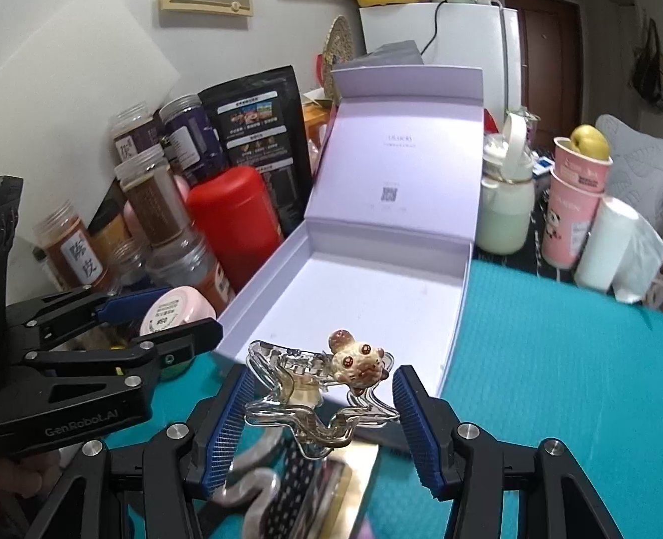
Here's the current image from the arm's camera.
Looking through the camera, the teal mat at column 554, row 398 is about 9 in away.
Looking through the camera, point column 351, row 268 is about 16 in away.
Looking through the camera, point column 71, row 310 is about 5 in away.
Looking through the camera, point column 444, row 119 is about 15 in away.
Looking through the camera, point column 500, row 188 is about 13 in away.
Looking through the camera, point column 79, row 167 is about 11 in away.
